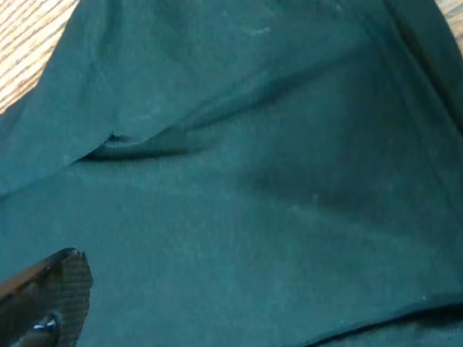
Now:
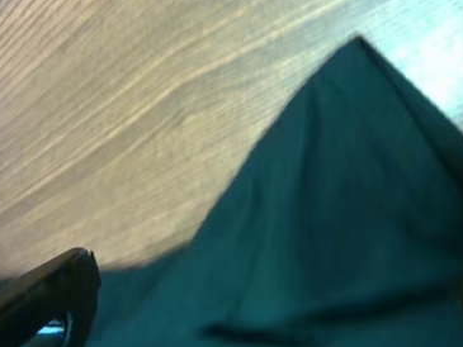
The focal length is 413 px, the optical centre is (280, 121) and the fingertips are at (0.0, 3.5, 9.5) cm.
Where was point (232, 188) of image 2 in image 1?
out of view
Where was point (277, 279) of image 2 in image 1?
[149, 82]
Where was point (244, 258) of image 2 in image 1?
[110, 66]
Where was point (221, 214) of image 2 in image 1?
[77, 22]
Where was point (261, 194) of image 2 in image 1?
out of view
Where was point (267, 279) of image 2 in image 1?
[139, 84]
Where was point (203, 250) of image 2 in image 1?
[66, 67]
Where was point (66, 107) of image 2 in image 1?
out of view
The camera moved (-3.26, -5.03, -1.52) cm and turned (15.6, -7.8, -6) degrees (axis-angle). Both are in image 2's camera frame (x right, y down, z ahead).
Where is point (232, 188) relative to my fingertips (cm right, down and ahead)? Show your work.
Same point in image 1: out of view, so can't triangulate
Depth: about 22.7 cm
Right of the camera = (x - centre x) * depth / focal length = (232 - 280) * 22.7 / 413 = -2.6 cm
Down from the camera = (y - centre y) * depth / focal length = (188 - 121) * 22.7 / 413 = 3.7 cm
From the fingertips = (right, down, depth) - fingertips = (-2.6, 3.7, 22.7) - (0.0, 3.5, 9.5) = (-2.6, 0.2, 13.2) cm
Between the fingers? no
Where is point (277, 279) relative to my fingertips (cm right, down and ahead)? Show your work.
Same point in image 1: (149, 82)
Lens distortion: small
Without the rotation = (149, 82) rotated by (-15.6, 7.8, 6) degrees = (207, 184)
Disparity in y = 184 - 279 = -95 px
Pixels from centre = 184 - 121 = 63 px
Depth = (focal length * move down - pixels from centre * move ahead) / disparity = (413 * (-5.03) - 63 * (-1.52)) / (-95) = (-2077.39 - (-95.76)) / (-95) = -1981.63 / (-95) = 20.9 cm
Right of the camera = (x - centre x) * depth / focal length = (277 - 280) * 20.9 / 413 = -0.2 cm
Down from the camera = (y - centre y) * depth / focal length = (279 - 121) * 20.9 / 413 = 8.0 cm
From the fingertips = (right, down, depth) - fingertips = (-0.2, 8.0, 20.9) - (0.0, 3.5, 9.5) = (-0.2, 4.5, 11.4) cm
Between the fingers? no
